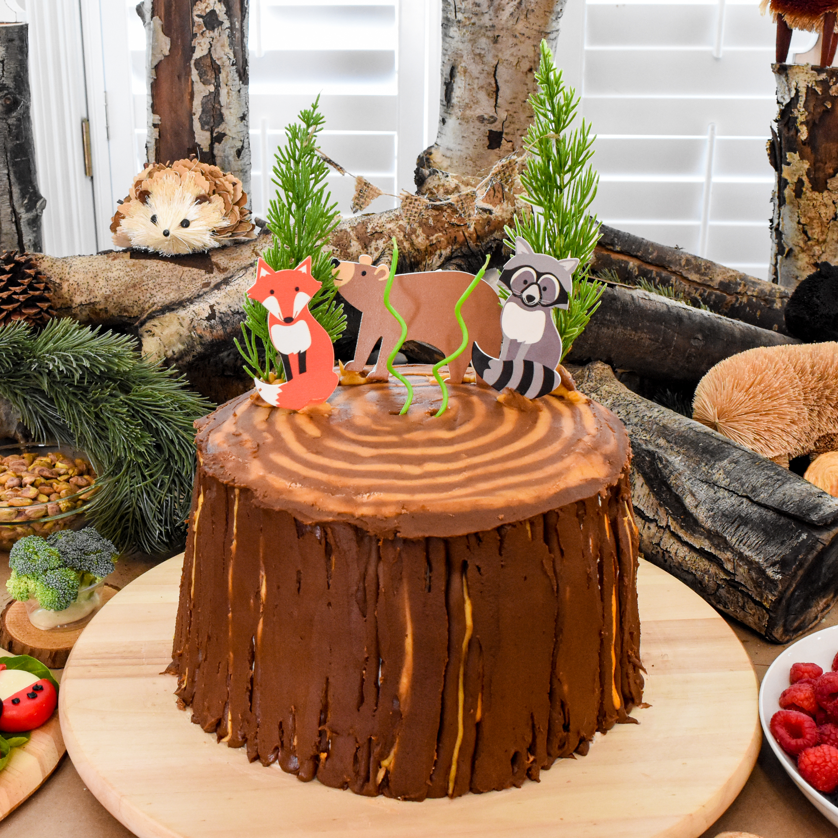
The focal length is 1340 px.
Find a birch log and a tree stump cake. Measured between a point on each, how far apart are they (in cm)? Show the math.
Birch log: at (664, 336), depth ≈ 95.7 cm
Tree stump cake: at (411, 585), depth ≈ 59.1 cm
Gap across the image ≈ 22.2 cm
Depth gap = 95.7 − 59.1 = 36.6 cm
Total distance = √(gap across the image² + depth gap²) = √(22.2² + 36.6²) = 42.8 cm
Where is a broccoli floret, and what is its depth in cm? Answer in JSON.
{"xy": [84, 550], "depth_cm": 75.1}
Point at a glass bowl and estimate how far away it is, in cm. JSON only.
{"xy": [70, 611], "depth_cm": 75.7}
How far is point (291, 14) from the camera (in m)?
1.228
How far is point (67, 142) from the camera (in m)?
1.225
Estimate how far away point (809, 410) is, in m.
0.875
